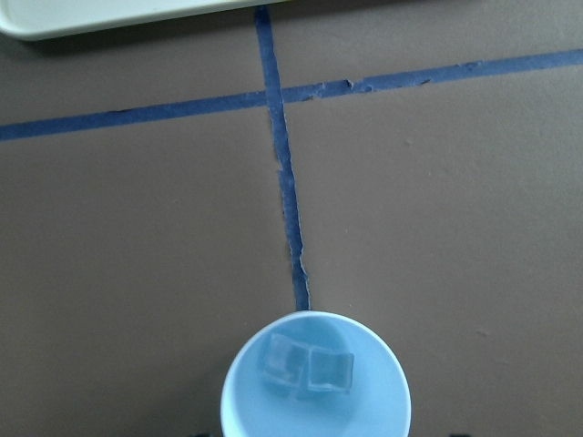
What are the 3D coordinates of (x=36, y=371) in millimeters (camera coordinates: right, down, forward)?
(-153, 93, 251)

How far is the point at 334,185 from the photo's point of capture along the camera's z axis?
0.865ft

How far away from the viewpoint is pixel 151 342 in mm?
253

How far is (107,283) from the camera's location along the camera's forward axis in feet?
0.840

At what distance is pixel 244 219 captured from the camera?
0.856 ft

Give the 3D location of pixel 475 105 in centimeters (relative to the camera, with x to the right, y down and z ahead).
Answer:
(11.7, -7.2, 27.0)

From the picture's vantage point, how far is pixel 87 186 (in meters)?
0.261

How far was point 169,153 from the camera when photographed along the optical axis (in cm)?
26.4

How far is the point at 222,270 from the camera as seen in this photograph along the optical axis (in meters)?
0.258

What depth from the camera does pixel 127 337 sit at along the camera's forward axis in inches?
9.98

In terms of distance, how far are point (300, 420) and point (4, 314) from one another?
187mm

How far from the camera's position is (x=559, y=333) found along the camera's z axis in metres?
0.258

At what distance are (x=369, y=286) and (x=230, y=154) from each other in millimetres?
119

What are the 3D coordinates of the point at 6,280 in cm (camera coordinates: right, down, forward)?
(-17.4, 3.9, 25.5)

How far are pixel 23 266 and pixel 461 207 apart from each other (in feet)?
0.894

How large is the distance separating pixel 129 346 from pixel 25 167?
12.9cm

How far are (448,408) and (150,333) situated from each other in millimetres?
185

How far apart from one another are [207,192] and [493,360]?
0.203 m
